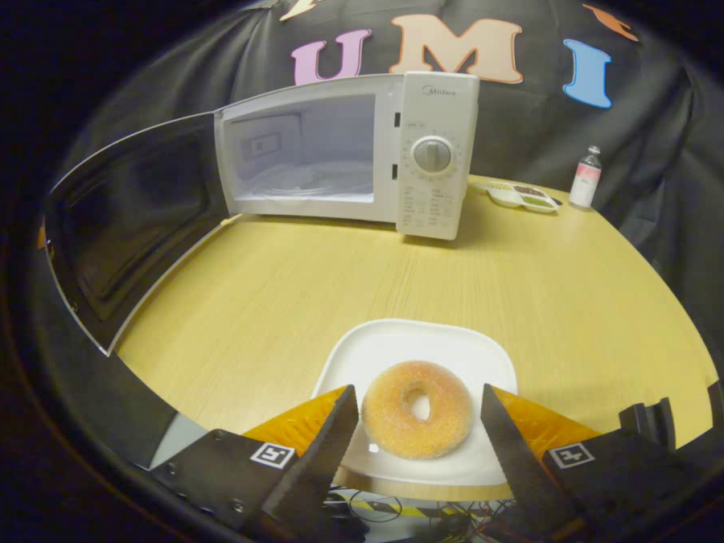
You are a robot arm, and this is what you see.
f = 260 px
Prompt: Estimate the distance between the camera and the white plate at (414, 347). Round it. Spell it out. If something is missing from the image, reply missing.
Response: eight inches

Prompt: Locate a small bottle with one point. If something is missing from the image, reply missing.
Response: (586, 178)

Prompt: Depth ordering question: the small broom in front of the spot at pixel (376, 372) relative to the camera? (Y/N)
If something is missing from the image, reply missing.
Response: missing

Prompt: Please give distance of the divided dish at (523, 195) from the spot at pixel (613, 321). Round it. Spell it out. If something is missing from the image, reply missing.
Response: sixteen inches

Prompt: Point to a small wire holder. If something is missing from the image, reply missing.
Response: missing

